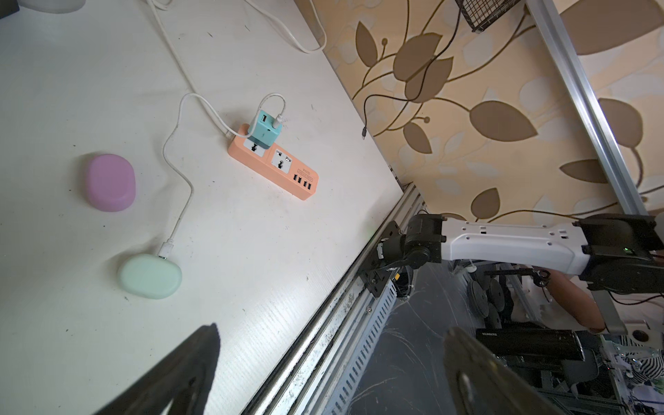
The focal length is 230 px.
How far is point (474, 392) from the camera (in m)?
0.079
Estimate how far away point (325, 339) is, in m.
0.381
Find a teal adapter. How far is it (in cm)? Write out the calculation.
Location: (266, 133)
Opposite edges: (259, 145), (272, 116)
Size in the image = √((272 - 259)² + (145 - 116)²) = 32 px
Physical size ≈ 4.7 cm
Depth = focal length × physical size / size in the image = 230 × 4.7 / 32 = 33.8 cm
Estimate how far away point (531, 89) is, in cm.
51.3
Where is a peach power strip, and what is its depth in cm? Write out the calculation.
Location: (273, 163)
Opposite edges: (234, 138), (315, 188)
Size in the image = √((315 - 234)² + (188 - 138)²) = 95 px
Physical size ≈ 15.6 cm
Depth = focal length × physical size / size in the image = 230 × 15.6 / 95 = 37.8 cm
